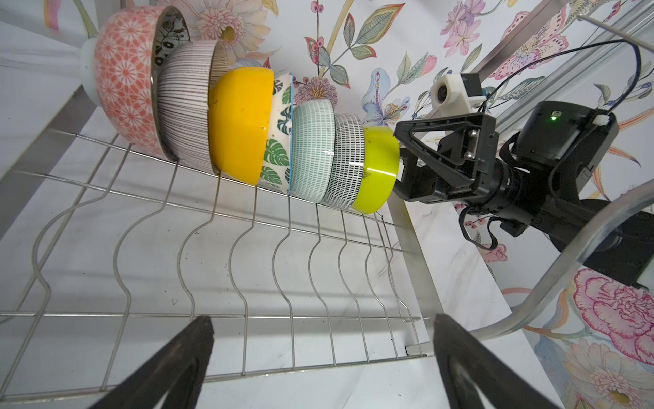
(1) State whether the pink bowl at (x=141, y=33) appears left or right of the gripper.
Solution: left
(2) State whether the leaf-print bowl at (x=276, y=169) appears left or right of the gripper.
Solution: left
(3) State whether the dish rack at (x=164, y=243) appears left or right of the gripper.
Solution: left
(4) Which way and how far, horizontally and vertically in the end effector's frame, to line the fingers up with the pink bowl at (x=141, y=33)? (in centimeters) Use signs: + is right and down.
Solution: (-12.3, -11.2)
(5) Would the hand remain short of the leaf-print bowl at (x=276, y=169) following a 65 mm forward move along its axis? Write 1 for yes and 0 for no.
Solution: 1
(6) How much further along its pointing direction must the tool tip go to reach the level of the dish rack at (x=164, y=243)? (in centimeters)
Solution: 10.8
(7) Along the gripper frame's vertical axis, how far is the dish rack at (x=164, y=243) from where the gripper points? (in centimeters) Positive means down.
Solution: 4.0
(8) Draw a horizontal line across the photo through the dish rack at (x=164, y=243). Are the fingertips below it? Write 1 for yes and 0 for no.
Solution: 1
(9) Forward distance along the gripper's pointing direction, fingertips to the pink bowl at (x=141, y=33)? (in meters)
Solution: 0.123
